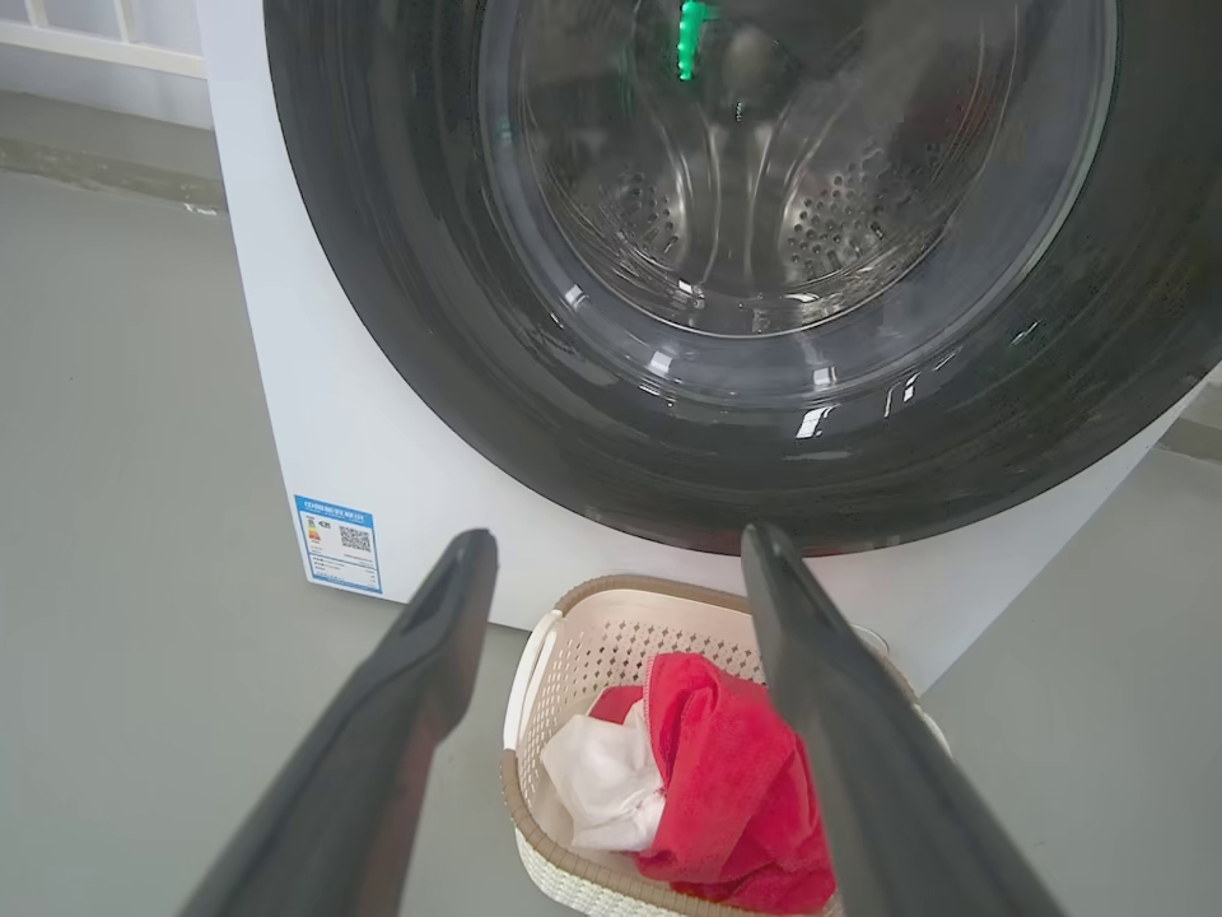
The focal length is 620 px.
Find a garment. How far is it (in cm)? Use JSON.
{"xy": [598, 753], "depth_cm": 46.6}
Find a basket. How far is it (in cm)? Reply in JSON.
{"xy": [626, 619], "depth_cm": 52.2}
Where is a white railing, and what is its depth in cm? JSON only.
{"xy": [117, 49], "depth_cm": 95.8}
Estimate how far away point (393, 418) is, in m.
0.444
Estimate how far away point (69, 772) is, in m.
0.430
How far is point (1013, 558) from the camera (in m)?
0.431
